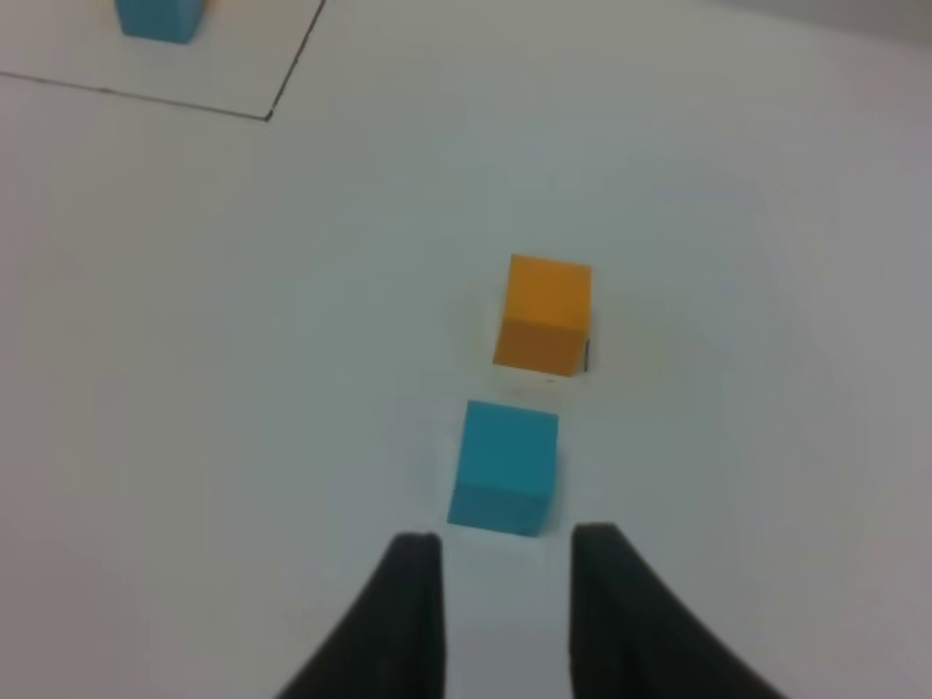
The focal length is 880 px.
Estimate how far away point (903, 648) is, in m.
0.09
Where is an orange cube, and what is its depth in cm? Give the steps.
Location: (546, 312)
Edges: (538, 370), (557, 261)
Size in pixels = sqrt((557 - 538)**2 + (370 - 261)**2) = 111 px
Physical size ~ 5.4 cm
Distance = focal length * physical size / size in pixels = 880 * 5.4 / 111 = 42.8 cm
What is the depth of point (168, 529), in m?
0.36
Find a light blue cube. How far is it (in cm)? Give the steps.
Location: (506, 466)
Edges: (497, 530), (518, 408)
Size in pixels = sqrt((518 - 497)**2 + (530 - 408)**2) = 124 px
Physical size ~ 5.3 cm
Distance = focal length * physical size / size in pixels = 880 * 5.3 / 124 = 37.6 cm
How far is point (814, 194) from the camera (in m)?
0.54
